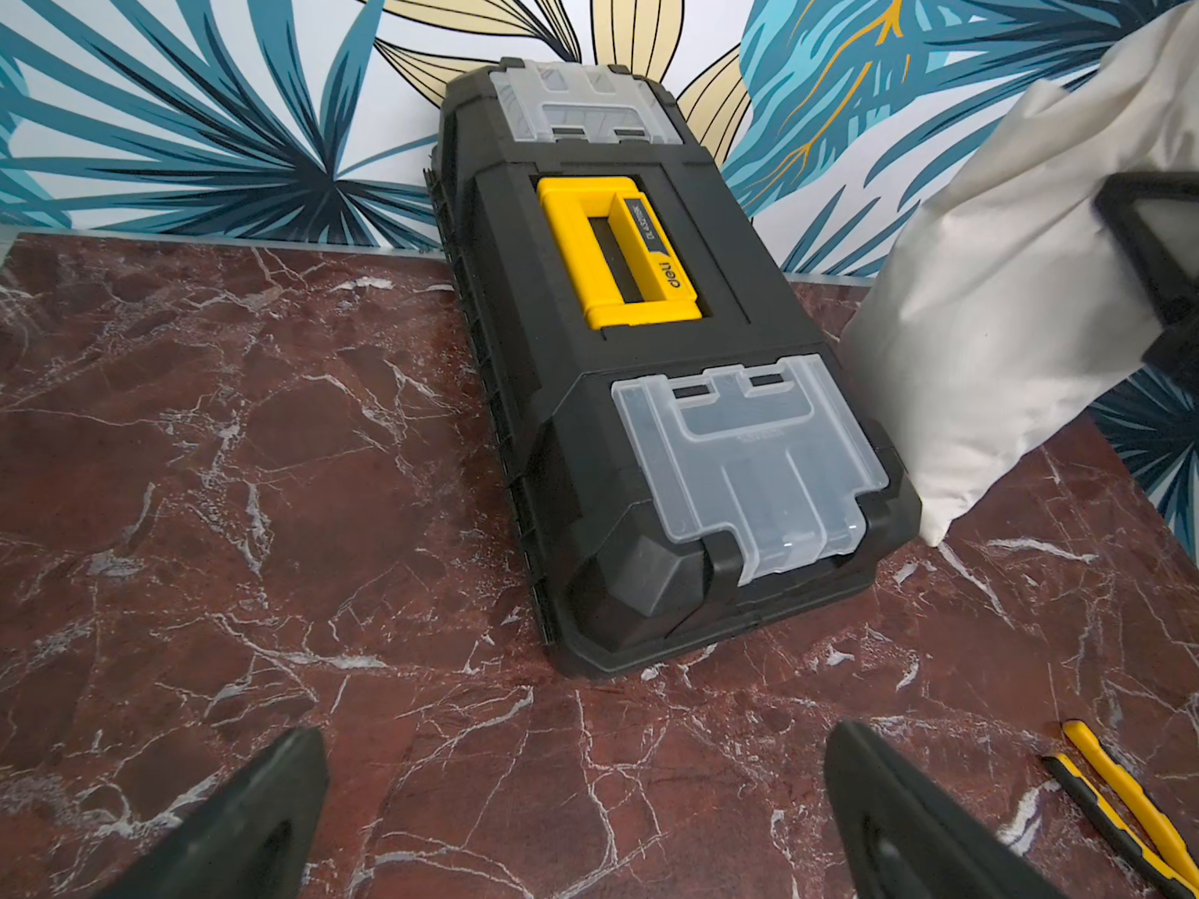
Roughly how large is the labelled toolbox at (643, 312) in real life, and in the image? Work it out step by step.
Actual size ≈ 40.0 cm
Endpoints: (560, 64), (751, 628)
Apparent size = √((751 − 560)² + (628 − 64)²) = 595 px
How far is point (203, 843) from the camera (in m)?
0.067
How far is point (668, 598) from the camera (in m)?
0.226
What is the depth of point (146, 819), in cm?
28.6
